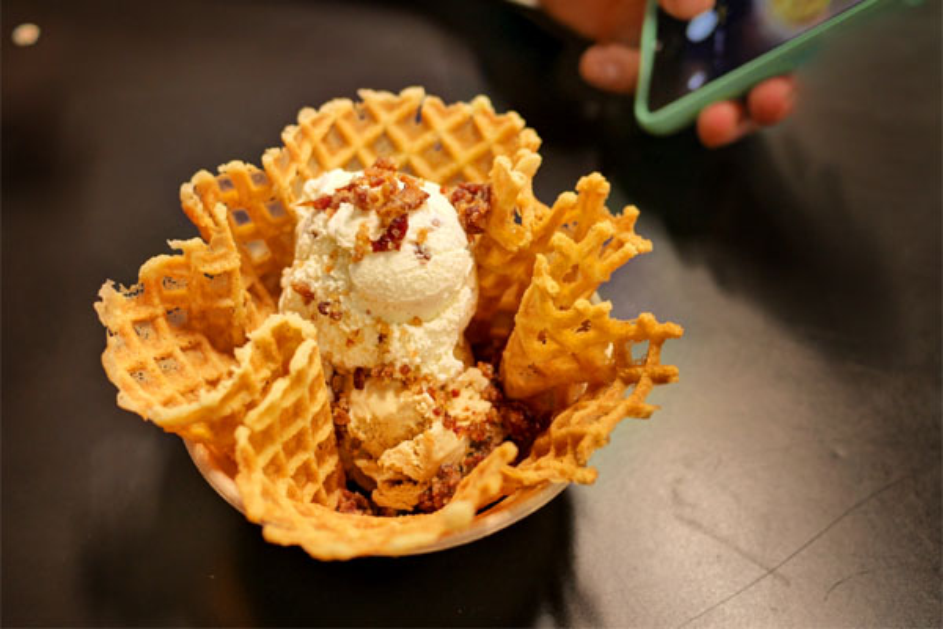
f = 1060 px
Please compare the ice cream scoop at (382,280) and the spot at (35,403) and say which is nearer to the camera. the ice cream scoop at (382,280)
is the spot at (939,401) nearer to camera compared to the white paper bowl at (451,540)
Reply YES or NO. NO
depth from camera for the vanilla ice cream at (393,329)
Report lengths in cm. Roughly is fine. 33cm
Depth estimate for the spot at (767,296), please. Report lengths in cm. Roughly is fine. 43cm
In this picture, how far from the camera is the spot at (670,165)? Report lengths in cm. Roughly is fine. 47cm
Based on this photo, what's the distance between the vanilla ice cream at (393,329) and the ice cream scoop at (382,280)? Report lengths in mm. 18mm
